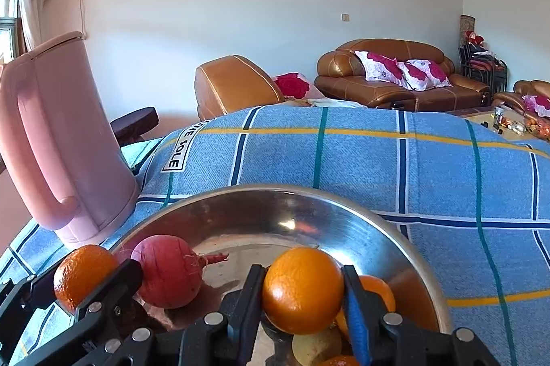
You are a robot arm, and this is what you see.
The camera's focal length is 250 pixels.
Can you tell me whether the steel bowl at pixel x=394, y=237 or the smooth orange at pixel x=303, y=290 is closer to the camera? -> the smooth orange
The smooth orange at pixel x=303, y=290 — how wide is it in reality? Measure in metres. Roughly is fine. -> 0.03 metres
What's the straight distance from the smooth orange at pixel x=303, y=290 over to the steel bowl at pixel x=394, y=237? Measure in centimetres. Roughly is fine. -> 8 centimetres
